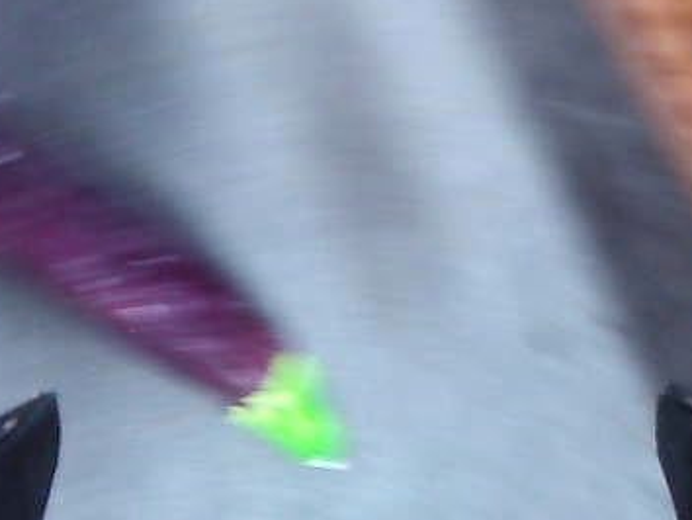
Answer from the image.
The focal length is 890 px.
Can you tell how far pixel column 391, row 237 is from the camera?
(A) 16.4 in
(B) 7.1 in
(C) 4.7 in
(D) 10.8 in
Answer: D
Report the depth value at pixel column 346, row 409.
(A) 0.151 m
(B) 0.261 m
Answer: B
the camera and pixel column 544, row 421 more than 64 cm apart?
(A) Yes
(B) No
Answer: B
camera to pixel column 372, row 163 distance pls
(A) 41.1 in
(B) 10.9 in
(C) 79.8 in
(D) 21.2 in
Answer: B
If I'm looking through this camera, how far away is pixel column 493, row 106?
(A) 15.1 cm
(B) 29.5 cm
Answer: B
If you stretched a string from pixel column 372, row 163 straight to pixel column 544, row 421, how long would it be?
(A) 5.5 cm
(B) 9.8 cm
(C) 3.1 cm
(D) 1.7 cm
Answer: B
